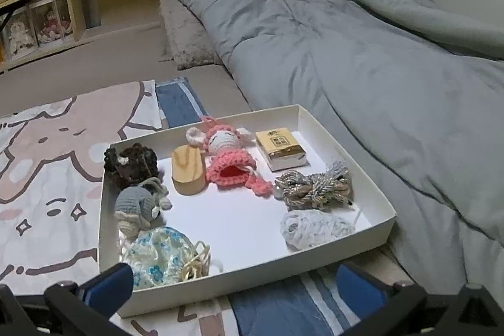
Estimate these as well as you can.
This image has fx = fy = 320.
Q1. Can you tell me if the wooden block at x=188, y=170 is narrow enough for a gripper that opens to 21 millimeters?
A1. no

Q2. Horizontally in the photo, is the path from the floral pouch to the gold box at x=280, y=146 to the right or to the left?
A2. right

Q3. If the robot picked up the wooden block at x=188, y=170 and carried it over to the floral pouch, would it move up or down in the image?
A3. down

Q4. Which way must the gold box at x=280, y=146 move to reach the wooden block at x=188, y=170, left or right?
A4. left

Q5. To put the dark crochet toy at x=130, y=164 where the gold box at x=280, y=146 is, should it go right or left in the photo?
A5. right

Q6. Does the grey crochet toy at x=140, y=209 need to be pushed right or left to be horizontally centred in the photo?
A6. right

